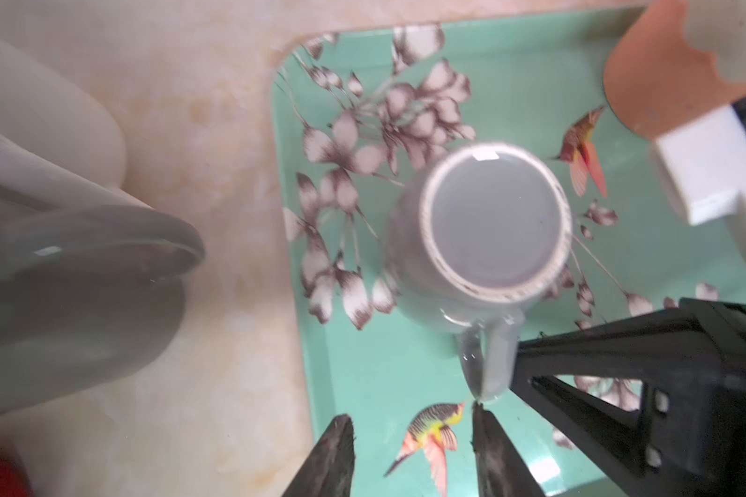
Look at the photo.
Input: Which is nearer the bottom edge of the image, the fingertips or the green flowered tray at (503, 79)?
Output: the fingertips
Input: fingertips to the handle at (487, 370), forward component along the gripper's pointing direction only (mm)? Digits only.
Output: 40
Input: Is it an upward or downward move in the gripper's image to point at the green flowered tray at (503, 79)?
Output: up
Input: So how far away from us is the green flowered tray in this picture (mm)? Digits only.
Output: 231
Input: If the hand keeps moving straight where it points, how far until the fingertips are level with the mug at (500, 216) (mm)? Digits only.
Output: 42
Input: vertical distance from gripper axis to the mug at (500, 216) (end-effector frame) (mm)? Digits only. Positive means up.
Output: 50
